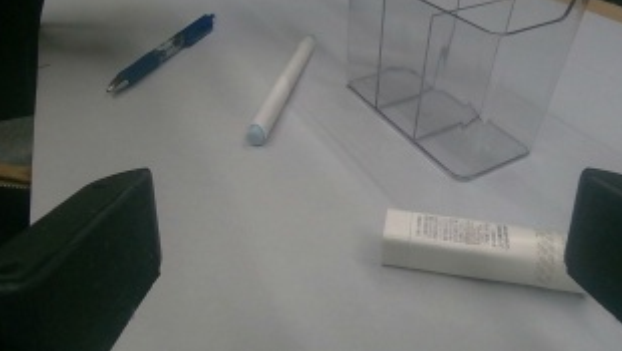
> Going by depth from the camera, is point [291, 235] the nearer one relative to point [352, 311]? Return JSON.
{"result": false}
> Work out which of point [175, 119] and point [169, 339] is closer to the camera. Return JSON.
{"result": "point [169, 339]"}
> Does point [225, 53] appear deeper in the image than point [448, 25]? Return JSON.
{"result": true}
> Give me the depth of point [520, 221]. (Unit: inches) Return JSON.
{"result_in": 8.7}
